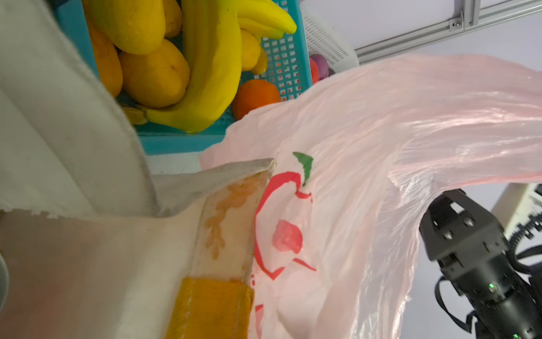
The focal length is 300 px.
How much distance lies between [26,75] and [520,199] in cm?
34.6

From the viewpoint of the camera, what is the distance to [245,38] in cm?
46.0

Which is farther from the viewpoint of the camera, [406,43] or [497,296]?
[406,43]

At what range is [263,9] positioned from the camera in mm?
441

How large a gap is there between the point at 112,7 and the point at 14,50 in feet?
0.72

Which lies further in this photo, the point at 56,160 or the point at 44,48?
the point at 56,160

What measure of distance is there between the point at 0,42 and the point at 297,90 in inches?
17.65

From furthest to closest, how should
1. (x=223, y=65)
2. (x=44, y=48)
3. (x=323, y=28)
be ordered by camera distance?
(x=323, y=28)
(x=223, y=65)
(x=44, y=48)

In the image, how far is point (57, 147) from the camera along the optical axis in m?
0.11

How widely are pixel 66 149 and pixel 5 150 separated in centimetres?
2.7

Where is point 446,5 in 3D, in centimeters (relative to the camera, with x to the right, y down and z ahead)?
(39.2, -34.0, 62.5)

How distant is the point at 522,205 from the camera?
246 millimetres

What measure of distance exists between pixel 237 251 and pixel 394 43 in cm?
76.4

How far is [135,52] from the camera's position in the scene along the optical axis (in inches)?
11.70

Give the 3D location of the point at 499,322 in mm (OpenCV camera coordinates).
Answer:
(233, 146, 257)

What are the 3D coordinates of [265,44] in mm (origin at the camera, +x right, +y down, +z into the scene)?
(-4, -191, 515)

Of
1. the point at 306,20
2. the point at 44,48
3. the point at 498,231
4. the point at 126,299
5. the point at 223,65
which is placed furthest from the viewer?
the point at 306,20

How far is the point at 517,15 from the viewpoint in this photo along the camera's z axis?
602 mm

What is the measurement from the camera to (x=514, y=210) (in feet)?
0.82

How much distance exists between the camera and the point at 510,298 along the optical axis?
0.25 metres

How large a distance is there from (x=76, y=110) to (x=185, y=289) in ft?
0.31

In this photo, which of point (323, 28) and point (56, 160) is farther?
point (323, 28)

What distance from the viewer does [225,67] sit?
0.33m
